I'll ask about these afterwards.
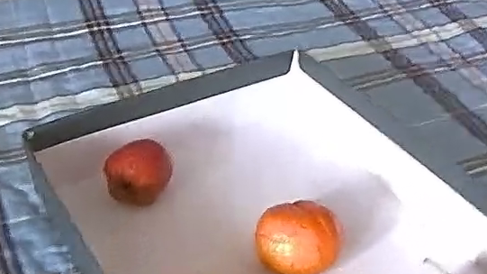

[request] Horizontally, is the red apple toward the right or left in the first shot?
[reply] left
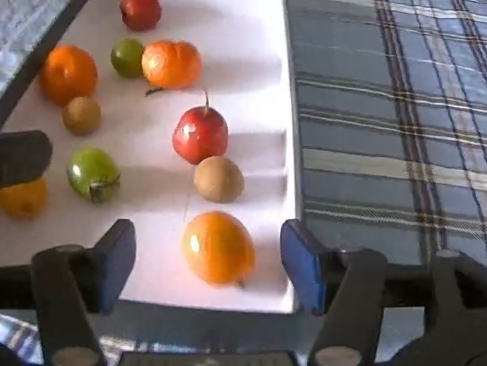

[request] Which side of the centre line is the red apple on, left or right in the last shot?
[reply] left
